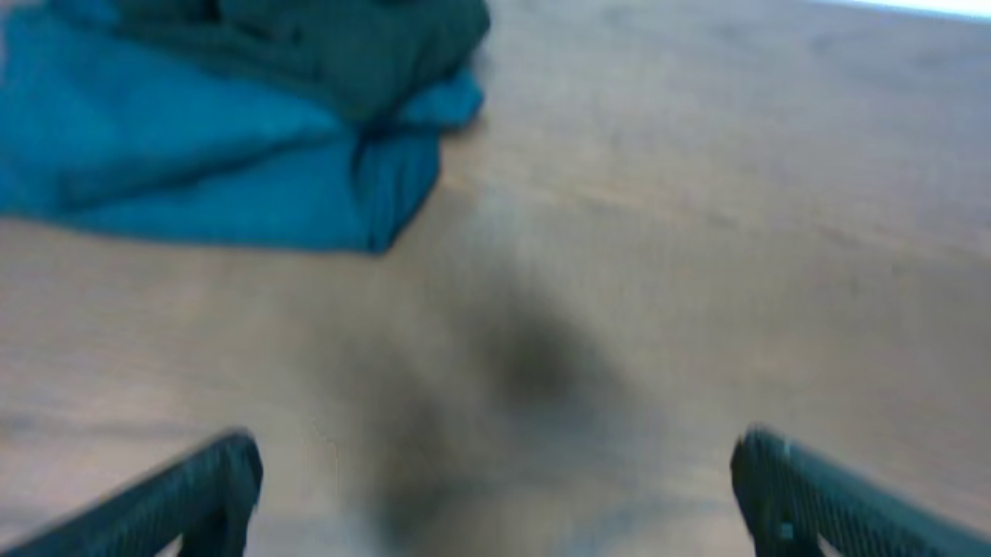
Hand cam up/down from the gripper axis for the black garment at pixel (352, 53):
up
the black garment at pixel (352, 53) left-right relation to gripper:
left
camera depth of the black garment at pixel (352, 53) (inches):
10.2
